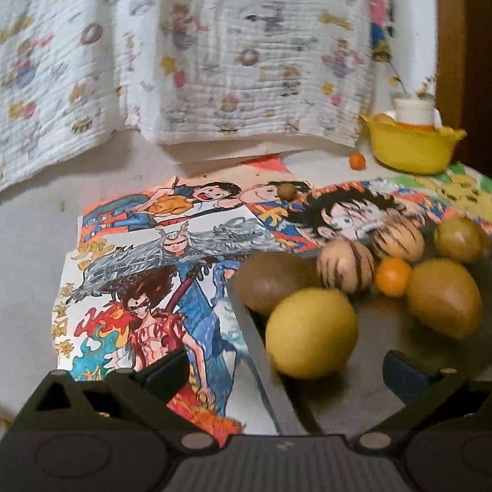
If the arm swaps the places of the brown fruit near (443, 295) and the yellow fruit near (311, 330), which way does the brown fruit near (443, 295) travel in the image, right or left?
left
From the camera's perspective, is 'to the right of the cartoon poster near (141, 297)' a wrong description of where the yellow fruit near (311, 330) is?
no
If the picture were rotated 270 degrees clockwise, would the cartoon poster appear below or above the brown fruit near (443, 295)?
below
